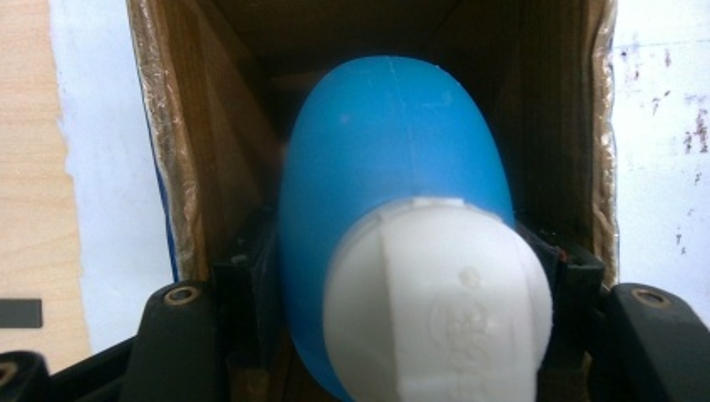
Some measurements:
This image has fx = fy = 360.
Operator: Length of the straight line joining the white cap at (439, 302) and the blue bottle at (394, 168)? Report lengths in cm. Number only.
Robot: 2.8
Operator: Tell me how far into the scene the blue bottle at (394, 168) sits, measured from the camera. Report lengths in cm. Number only.
Robot: 7.0
Operator: Please identify which of the white cap at (439, 302) and point (255, 56) is nearest the camera.
Robot: white cap at (439, 302)
Operator: From this vantage point, how far off is point (685, 252)? Report lengths in cm. Number only.
Robot: 26.1
Operator: What depth would a depth sensor at the camera report for point (225, 262)? Report lengths in cm. Number only.
Robot: 6.9
Operator: Depth-wise, which is further back, point (685, 61) or point (322, 195)?
Robot: point (685, 61)
Operator: Kindly provide the distance between point (685, 61) and point (578, 302). Report lengths in cm. Number only.
Robot: 28.1
Operator: From where this photo was taken, how far away is point (578, 302)? Report lengths in cm. Number only.
Robot: 7.0
